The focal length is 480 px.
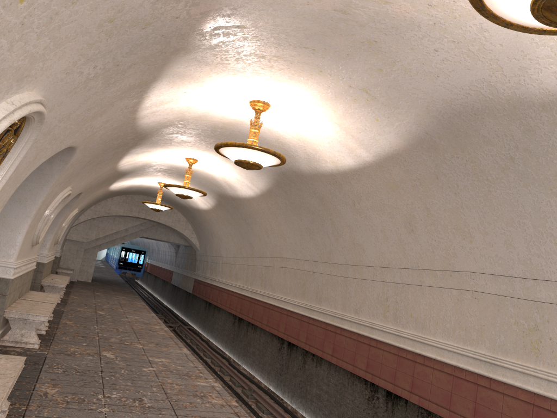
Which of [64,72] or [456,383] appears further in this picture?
[456,383]

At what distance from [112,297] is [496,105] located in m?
14.7

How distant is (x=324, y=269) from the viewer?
388 inches

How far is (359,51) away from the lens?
4.78m

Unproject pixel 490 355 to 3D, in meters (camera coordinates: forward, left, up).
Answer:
(5.70, -2.50, -1.73)

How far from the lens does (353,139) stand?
22.1 feet

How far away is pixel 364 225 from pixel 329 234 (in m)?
1.39

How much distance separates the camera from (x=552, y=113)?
13.8 ft

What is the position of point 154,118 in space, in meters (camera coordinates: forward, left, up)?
(7.17, 1.85, 1.34)

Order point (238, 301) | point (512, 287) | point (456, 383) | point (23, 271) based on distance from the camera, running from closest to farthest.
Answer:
point (512, 287)
point (456, 383)
point (23, 271)
point (238, 301)

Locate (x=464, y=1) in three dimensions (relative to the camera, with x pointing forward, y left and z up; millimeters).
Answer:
(3682, -1418, 1580)

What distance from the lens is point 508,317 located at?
555 cm

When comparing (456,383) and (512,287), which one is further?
(456,383)

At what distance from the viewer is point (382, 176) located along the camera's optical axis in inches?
272

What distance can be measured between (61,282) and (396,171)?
10.3 m

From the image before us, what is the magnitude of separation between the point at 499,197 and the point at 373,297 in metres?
3.37

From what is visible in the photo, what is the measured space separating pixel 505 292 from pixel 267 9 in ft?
13.4

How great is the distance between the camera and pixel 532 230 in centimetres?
509

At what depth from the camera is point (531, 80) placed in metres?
4.10

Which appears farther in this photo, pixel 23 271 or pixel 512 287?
pixel 23 271

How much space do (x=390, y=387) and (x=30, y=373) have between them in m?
5.00

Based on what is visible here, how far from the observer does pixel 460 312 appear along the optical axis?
6.26m

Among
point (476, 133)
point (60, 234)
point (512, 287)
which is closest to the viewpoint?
point (476, 133)
